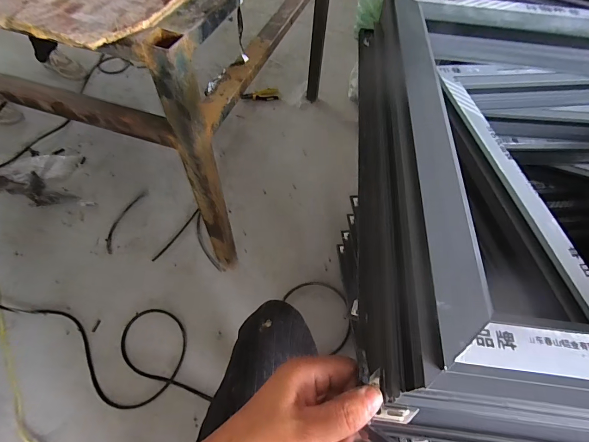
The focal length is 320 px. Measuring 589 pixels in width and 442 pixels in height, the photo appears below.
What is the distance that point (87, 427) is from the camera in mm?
778

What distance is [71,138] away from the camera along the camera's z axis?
1308 millimetres

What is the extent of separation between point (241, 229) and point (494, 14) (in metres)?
0.894

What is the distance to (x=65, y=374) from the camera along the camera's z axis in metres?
0.840

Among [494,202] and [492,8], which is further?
[492,8]

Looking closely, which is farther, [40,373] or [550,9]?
[40,373]

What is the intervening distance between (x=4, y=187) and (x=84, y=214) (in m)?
0.347

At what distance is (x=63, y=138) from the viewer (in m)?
1.311

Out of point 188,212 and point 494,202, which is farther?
point 188,212

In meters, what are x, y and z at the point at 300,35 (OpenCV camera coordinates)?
(0.034, -1.005, 1.708)

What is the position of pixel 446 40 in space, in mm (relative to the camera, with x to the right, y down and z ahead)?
(252, -298, 522)

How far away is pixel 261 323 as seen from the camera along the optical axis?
19.48 inches

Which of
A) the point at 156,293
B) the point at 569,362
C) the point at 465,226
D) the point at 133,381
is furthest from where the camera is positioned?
the point at 156,293

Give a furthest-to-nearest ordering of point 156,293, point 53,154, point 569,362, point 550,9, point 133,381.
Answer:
point 53,154
point 156,293
point 133,381
point 550,9
point 569,362

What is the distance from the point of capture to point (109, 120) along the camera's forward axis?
0.589 m

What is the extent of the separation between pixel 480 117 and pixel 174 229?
987 mm

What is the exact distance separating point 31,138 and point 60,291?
28.89 inches

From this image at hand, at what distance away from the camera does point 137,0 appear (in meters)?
0.460

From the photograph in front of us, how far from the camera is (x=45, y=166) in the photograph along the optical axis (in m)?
1.231

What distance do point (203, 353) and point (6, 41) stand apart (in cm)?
156.1

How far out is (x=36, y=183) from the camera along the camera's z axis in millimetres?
1179

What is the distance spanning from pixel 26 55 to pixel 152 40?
1.458 m

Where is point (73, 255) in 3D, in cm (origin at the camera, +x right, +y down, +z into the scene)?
(-71.3, 11.1, 101.7)
